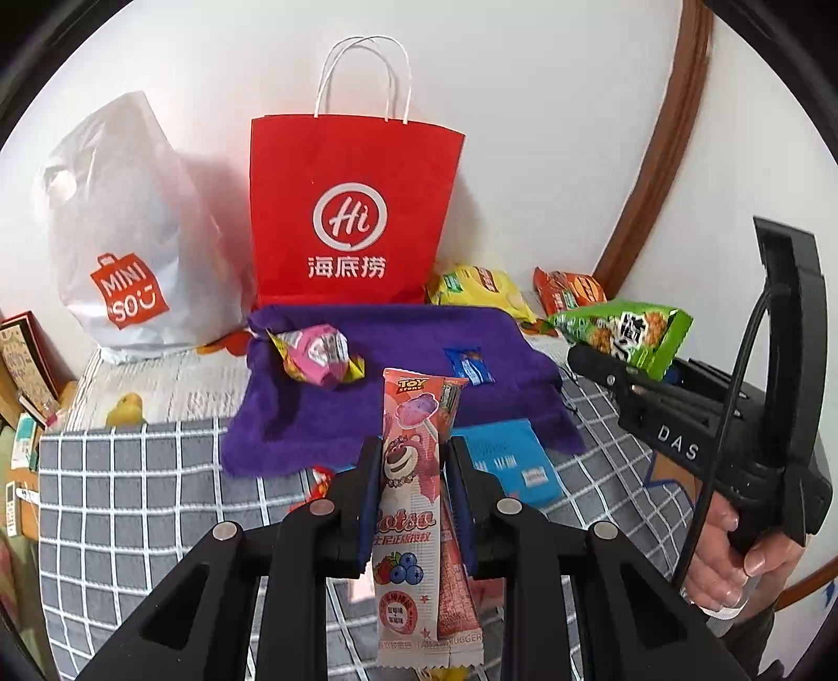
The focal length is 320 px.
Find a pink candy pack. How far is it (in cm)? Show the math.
Pixel: (320, 354)
Endpoints: (313, 326), (322, 387)
Size in pixels = √((322 − 313)² + (387 − 326)²) = 62 px
True size ≈ 6.1 cm
Distance = focal length × true size ÷ size in pixels = 320 × 6.1 ÷ 62 = 31.5 cm
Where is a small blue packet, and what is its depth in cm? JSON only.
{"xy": [470, 364], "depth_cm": 39.9}
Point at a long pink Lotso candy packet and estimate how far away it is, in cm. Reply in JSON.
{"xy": [411, 503], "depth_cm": 9.5}
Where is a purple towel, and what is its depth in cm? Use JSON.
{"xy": [409, 341], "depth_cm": 42.5}
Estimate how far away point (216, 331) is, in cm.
36.0
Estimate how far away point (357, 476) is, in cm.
9.1
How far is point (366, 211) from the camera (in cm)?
33.4
